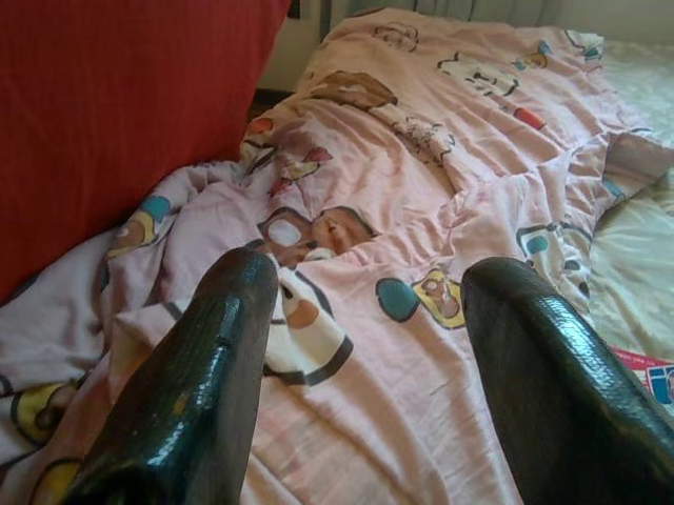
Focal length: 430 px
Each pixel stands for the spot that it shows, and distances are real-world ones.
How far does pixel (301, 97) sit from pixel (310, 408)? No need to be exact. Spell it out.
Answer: Seven hundred twenty-nine millimetres
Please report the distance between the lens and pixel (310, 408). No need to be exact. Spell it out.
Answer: Three hundred nine millimetres
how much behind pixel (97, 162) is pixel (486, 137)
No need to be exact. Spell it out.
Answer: Three hundred ninety-one millimetres
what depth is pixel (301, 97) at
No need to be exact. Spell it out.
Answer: Eight hundred eighty-nine millimetres
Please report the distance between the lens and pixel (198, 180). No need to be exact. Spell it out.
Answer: Five hundred sixty-two millimetres
